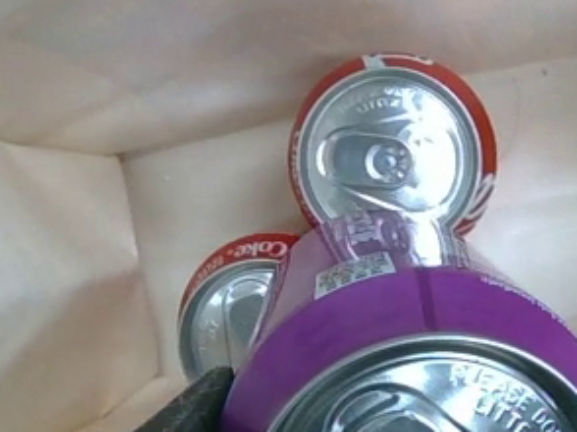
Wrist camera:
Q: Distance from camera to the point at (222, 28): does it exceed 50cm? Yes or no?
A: No
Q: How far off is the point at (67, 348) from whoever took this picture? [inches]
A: Its depth is about 10.0in.
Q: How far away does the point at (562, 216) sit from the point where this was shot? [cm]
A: Approximately 31.9cm.
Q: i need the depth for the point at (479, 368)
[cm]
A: I'd say 9.9cm.
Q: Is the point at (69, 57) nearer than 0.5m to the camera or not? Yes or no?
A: Yes
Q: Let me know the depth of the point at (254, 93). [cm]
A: Looks like 32.2cm.
